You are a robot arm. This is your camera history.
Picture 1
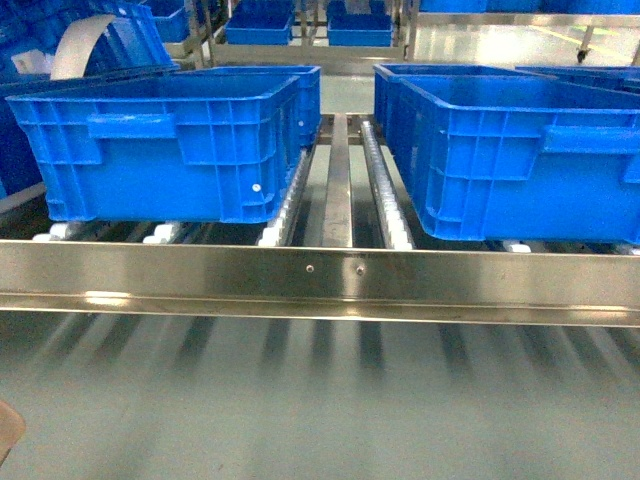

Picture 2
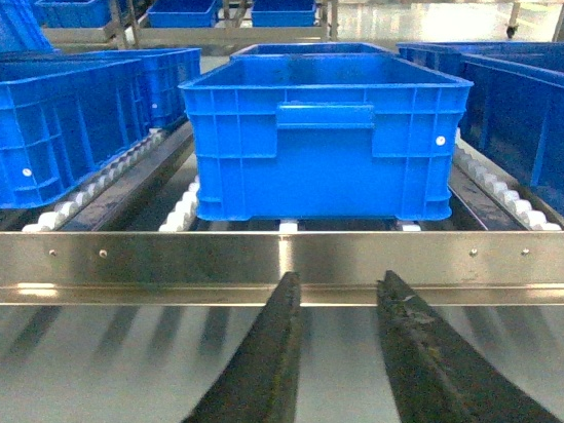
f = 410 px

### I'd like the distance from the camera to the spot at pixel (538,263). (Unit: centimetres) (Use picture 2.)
Around 45.8 centimeters.

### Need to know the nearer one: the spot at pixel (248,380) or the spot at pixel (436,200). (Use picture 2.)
The spot at pixel (248,380).

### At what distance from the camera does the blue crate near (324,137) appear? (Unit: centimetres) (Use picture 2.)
Around 46.1 centimeters.

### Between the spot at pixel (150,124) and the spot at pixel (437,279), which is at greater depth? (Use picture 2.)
The spot at pixel (150,124).

